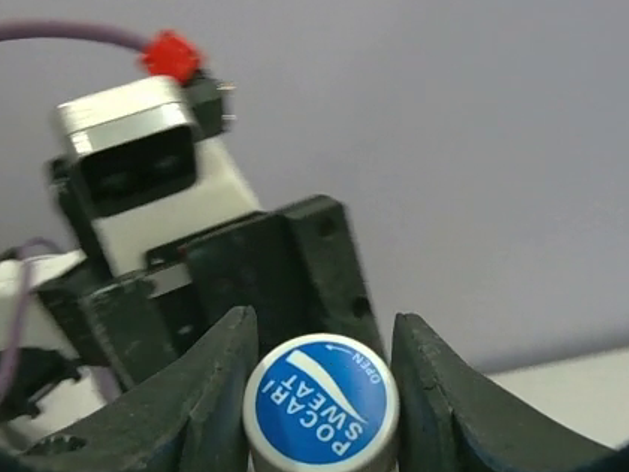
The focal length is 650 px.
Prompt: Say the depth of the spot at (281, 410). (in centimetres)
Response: 12.0 centimetres.

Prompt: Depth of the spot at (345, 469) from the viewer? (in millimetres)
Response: 114 millimetres.

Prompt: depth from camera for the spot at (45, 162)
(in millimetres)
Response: 693 millimetres.

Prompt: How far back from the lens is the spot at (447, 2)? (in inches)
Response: 25.5 inches.

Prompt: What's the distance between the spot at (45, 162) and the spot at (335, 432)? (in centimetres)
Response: 65.4 centimetres.

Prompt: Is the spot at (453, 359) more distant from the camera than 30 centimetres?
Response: Nope.

